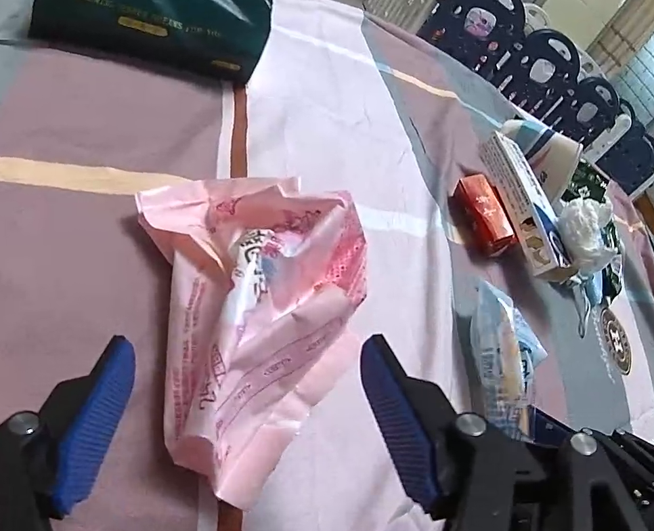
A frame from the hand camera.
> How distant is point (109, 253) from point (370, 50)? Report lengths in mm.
~355 millimeters
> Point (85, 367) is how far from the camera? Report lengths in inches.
Maybe 5.2 inches.
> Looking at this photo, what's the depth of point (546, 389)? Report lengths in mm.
Maybe 272 millimeters.
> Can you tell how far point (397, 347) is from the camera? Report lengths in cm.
Depth: 21.4 centimeters.
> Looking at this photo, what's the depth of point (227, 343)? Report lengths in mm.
The camera is 128 millimeters from point (227, 343).
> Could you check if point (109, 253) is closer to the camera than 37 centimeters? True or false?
true
